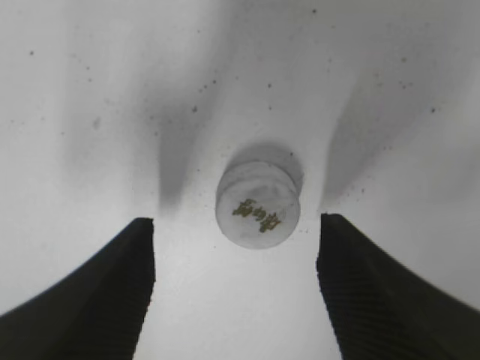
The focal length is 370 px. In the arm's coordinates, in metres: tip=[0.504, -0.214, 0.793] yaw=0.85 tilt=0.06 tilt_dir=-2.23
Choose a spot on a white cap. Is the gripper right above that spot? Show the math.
White cap: at (259, 203)
Going straight down, the gripper lands at: (239, 229)
Gap right in the picture: about 0.006 m
Gap up in the picture: about 0.010 m
Picture right, in the arm's axes = (cos(yaw), sin(yaw)) = (cos(0.85), sin(0.85)) = (0.660, 0.751)
Picture up, in the arm's axes = (-sin(yaw), cos(yaw)) = (-0.751, 0.660)
Move = gap right * picture right + gap up * picture up = 0.006 * (0.660, 0.751) + 0.010 * (-0.751, 0.660) = (-0.004, 0.011) m
Target = tip + move = (0.504, -0.214) + (-0.004, 0.011) = (0.500, -0.203) m
Length of the move = sqrt((-0.004)^2 + 0.011^2) = 0.012 m
Lined up (within 0.02 m)? 0.012 < 0.02, so yes
